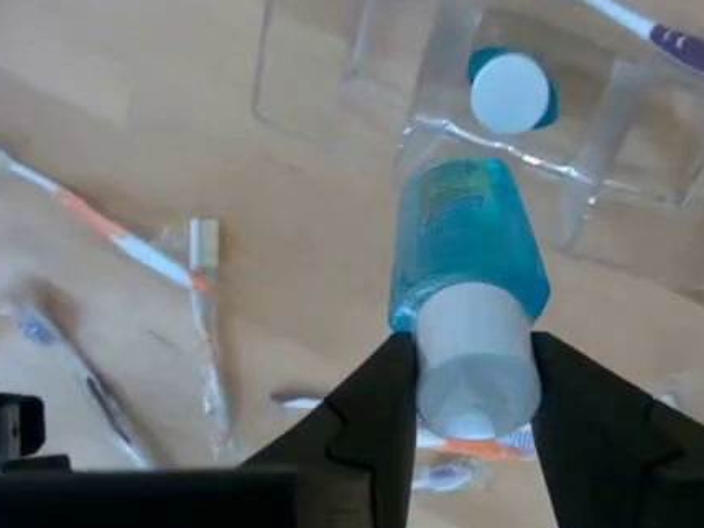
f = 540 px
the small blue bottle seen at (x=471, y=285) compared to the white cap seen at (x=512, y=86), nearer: small blue bottle
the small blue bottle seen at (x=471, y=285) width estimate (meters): 0.032
